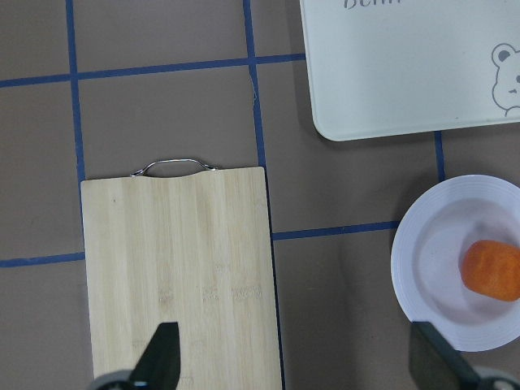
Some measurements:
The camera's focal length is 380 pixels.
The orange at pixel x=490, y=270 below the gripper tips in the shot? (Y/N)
N
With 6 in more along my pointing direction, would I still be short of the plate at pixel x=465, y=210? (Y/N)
Y
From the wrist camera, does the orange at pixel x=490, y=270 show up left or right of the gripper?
Right
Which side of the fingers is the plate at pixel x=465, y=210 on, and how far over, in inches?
9.8 in to the right
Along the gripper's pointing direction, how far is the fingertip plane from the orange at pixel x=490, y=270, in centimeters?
Approximately 28.8 cm
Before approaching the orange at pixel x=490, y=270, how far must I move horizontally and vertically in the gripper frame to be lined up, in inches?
10.2 in to the right and 2.5 in down
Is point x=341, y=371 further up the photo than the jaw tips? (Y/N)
N
